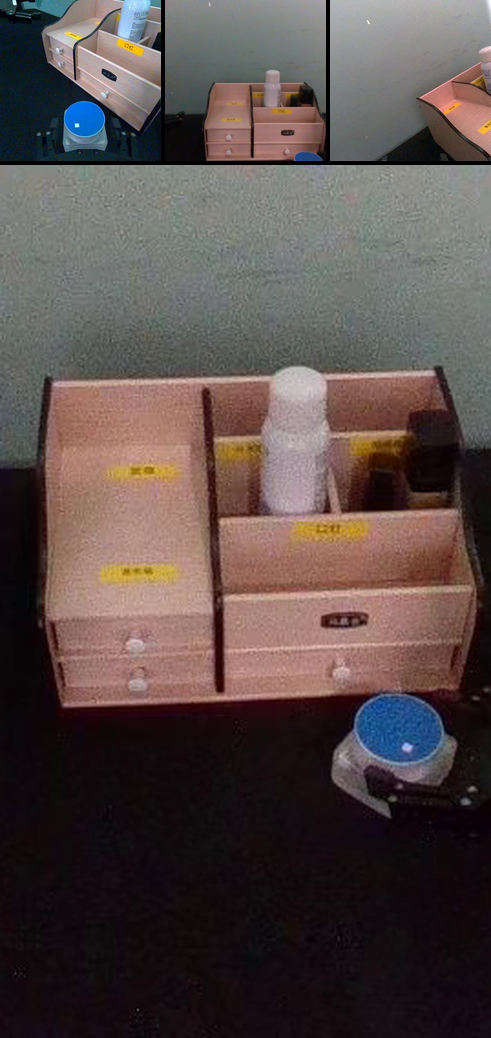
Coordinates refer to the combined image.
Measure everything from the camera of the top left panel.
- required jaw opening for the blue lid seen at column 84, row 119: 2.1 inches.
